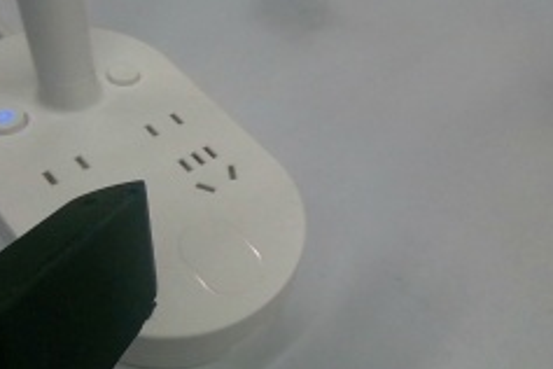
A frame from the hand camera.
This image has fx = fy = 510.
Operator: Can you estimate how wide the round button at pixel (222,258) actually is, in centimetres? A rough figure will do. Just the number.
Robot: 2
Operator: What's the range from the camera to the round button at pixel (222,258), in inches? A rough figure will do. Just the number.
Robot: 8
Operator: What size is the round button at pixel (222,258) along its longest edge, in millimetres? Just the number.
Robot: 35
